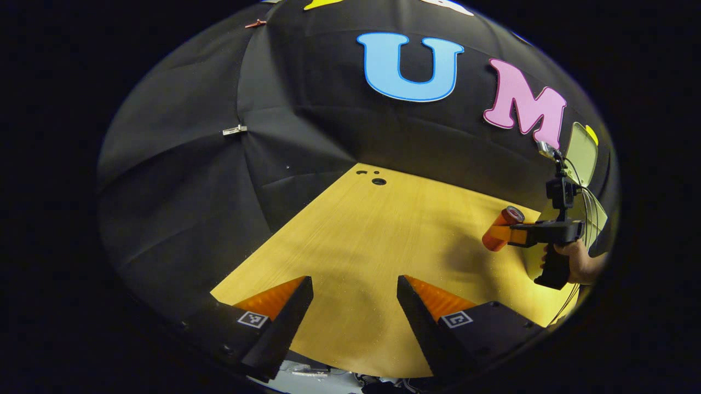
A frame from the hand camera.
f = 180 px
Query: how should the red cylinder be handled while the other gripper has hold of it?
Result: wait for the other gripper to let go, or take a gentle grip on a free part before it releases.
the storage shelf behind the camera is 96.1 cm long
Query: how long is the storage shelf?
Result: 96.1 cm
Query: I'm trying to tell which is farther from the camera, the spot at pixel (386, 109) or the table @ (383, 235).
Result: The more distant is the spot at pixel (386, 109).
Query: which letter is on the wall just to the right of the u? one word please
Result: m
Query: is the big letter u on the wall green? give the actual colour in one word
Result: blue
